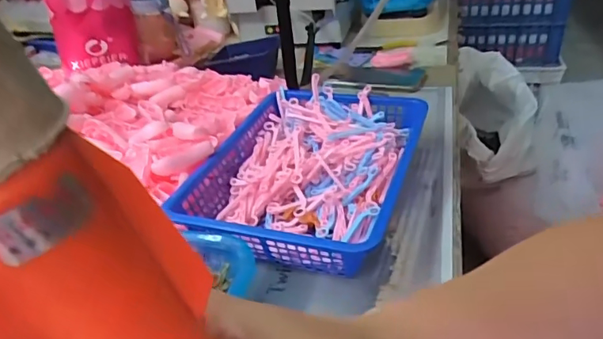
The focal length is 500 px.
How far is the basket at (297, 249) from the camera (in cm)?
55.5
